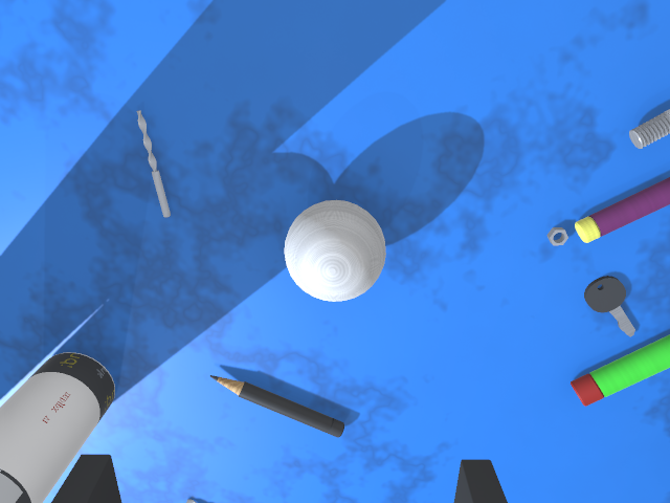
(1) With the nut at (554, 233) as zero, what's the depth of the pen at (283, 406) in inches? Use a full sentence.
Solution: How much farther the pen at (283, 406) is than the nut at (554, 233) from the camera: 1.9 in.
(2) Which one is farther, camera-wise: the key at (609, 300) or the ball at (335, 250)? Use a full sentence.
Solution: Looking at the key at (609, 300) and the ball at (335, 250), the one further back is the key.
(3) Of the surface at (90, 356) and the can at (49, 423), which has the smaller depth? Use a full sentence.
Solution: Of the surface at (90, 356) and the can at (49, 423), the shallower in depth is the can at (49, 423).
(4) What's the distance to the marker at (624, 212) from the camera position in inches? Use a full sentence.
Solution: The distance between the lens and the marker at (624, 212) is 11.4 in.
(5) What's the distance to the surface at (286, 107) from the camera position in inches? Use a full sentence.
Solution: The surface at (286, 107) has a depth from the camera of 11.4 in.
(6) Now find how far the can at (49, 423) is from the nut at (554, 233). Answer in inches. Use a full sentence.
Solution: The distance separating the nut at (554, 233) and the can at (49, 423) is roughly 12.3 in.
(7) Give the depth of the surface at (472, 456) relative to the camera. Answer in inches. Use a full sentence.
Solution: Relative to the camera, the surface at (472, 456) sits at a depth of 14.7 in.
